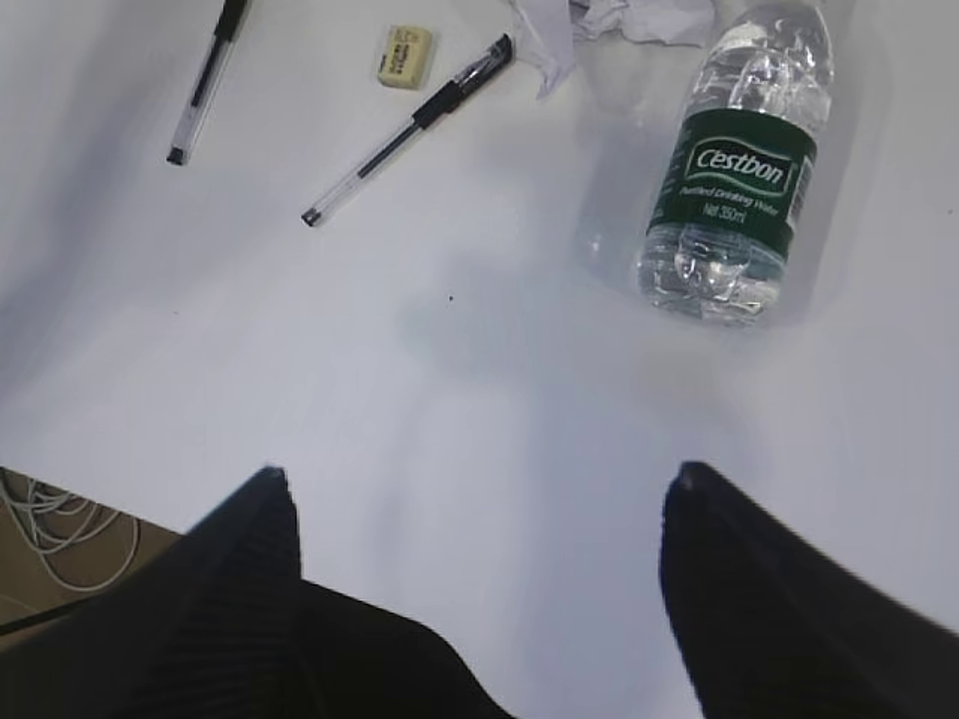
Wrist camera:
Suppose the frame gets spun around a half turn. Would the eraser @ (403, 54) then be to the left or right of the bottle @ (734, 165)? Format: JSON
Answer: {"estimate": "right"}
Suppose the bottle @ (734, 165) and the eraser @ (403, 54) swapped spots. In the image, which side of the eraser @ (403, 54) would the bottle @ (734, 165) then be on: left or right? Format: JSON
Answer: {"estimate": "left"}
